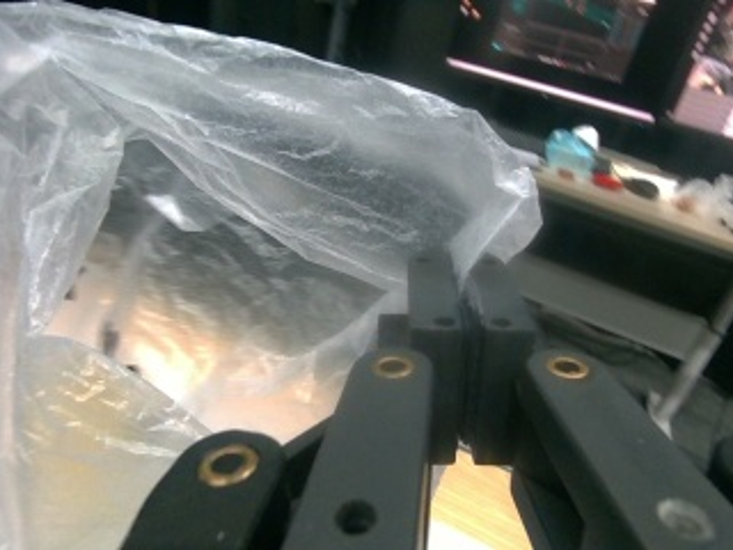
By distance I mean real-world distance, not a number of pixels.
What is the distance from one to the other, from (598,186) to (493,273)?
3.725 ft

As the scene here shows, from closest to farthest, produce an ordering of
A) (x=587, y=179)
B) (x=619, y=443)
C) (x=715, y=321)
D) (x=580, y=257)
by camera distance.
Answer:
1. (x=619, y=443)
2. (x=587, y=179)
3. (x=715, y=321)
4. (x=580, y=257)

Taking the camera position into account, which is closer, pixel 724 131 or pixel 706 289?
pixel 724 131

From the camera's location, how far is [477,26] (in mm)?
1365

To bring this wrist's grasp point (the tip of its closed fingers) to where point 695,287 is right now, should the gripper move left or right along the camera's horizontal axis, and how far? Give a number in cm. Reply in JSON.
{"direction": "right", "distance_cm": 96.6}

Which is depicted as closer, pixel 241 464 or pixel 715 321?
pixel 241 464

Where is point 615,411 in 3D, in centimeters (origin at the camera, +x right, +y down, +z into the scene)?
(3.1, 1.7, 6.0)

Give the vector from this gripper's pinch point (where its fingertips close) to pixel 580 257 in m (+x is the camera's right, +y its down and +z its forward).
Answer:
(0.664, -0.061, 1.419)

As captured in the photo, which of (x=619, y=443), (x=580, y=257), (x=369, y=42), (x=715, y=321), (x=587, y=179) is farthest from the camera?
(x=369, y=42)

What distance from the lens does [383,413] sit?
63mm

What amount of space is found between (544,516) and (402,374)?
0.028m

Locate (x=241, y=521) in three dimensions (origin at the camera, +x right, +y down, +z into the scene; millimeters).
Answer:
(-13, 25, 52)

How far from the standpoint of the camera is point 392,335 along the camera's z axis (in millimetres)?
88

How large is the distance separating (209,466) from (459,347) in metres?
0.041

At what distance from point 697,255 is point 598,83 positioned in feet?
1.959

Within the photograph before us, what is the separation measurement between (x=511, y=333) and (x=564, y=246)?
1587 millimetres

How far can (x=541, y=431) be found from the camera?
6.5 cm

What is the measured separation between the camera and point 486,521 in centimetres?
39.7

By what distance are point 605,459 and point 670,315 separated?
1.685m

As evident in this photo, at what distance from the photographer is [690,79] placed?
3.866ft

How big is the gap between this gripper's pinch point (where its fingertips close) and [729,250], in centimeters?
104.5

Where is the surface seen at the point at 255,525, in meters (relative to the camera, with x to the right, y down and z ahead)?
(-0.011, 0.025, 0.052)

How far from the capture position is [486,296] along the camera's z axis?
0.088 m

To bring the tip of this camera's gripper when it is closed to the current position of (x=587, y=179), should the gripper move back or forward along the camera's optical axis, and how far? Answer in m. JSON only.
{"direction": "forward", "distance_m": 1.007}

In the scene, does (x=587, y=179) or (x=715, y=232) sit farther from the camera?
(x=587, y=179)

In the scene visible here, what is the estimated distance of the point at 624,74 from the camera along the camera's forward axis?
4.117ft

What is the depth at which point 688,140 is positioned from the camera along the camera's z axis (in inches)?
49.32
